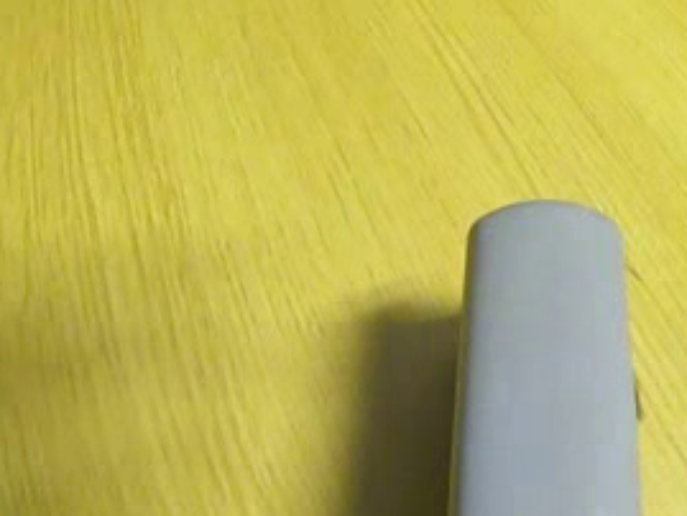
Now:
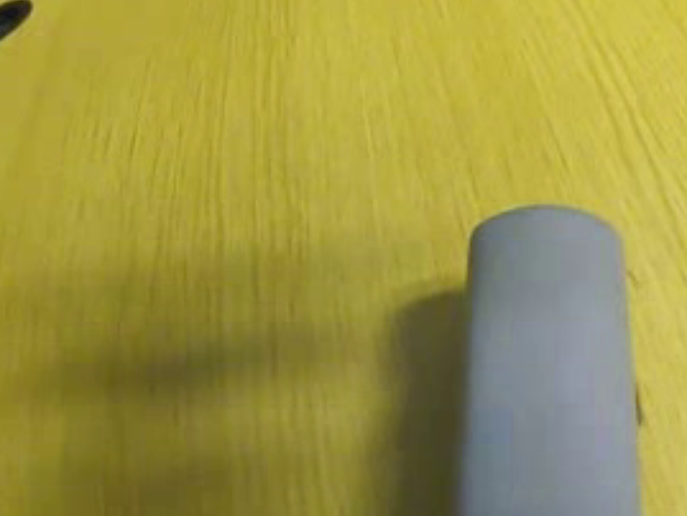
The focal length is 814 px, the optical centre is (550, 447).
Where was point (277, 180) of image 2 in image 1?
[143, 160]
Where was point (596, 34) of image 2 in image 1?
[434, 21]
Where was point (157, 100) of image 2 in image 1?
out of view
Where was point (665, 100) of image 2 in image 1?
[507, 82]
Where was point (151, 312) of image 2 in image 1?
[30, 298]
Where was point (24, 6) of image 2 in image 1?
out of view
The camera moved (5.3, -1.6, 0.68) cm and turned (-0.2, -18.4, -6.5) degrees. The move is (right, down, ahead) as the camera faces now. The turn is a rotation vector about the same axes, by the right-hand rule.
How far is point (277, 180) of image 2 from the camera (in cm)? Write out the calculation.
In image 1: (143, 160)
Lens distortion: too large to triangulate
Estimated depth ≈ 26.4 cm
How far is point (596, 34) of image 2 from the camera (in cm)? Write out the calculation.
In image 1: (434, 21)
Lens distortion: too large to triangulate
Estimated depth ≈ 29.1 cm
